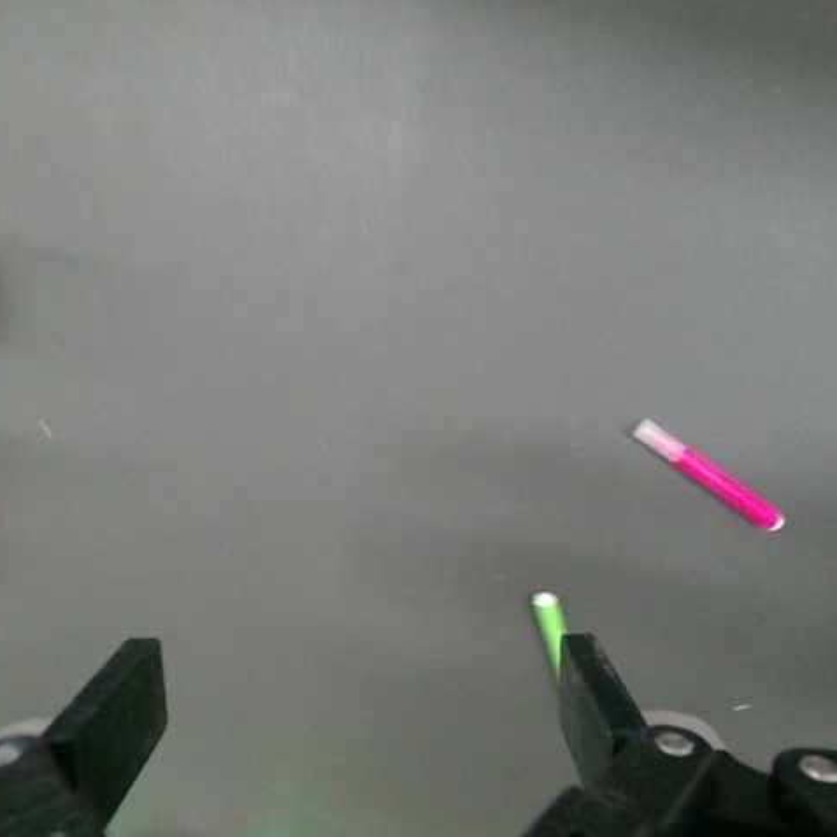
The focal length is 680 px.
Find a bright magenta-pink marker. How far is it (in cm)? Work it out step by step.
Pixel: (688, 460)
Opposite edges: (637, 425), (780, 526)
Size in pixels = √((780 - 637)² + (526 - 425)²) = 175 px
True size ≈ 13.6 cm
Distance from the camera = focal length · true size / size in pixels = 680 · 13.6 / 175 = 52.8 cm
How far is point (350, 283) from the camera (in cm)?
48.8
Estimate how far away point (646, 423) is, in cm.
49.9
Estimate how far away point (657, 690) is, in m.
0.555
